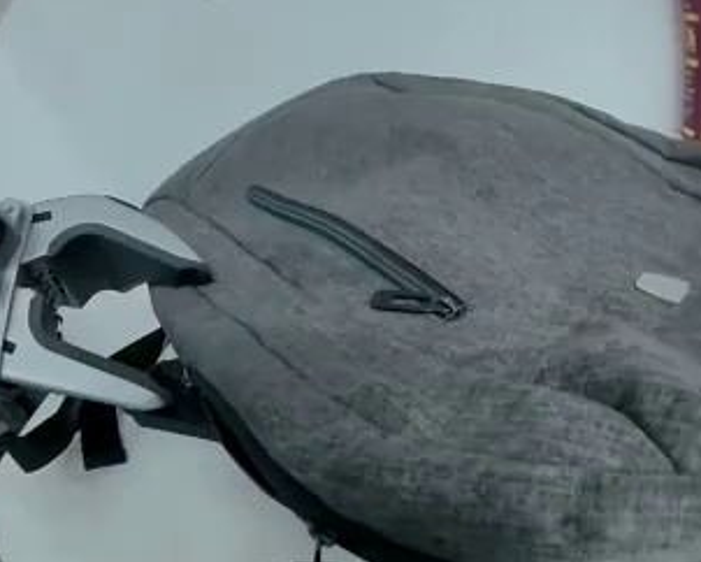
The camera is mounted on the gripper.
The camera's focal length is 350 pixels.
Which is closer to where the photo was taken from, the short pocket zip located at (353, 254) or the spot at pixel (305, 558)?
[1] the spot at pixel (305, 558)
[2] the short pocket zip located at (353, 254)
1
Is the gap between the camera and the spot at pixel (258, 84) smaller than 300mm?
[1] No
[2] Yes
1
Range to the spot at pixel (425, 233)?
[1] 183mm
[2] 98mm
1
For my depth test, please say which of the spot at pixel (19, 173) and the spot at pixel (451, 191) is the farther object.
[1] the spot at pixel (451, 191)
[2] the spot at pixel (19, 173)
2
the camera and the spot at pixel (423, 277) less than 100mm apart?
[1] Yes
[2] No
2
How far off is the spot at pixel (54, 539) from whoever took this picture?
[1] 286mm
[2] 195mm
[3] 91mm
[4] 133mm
4
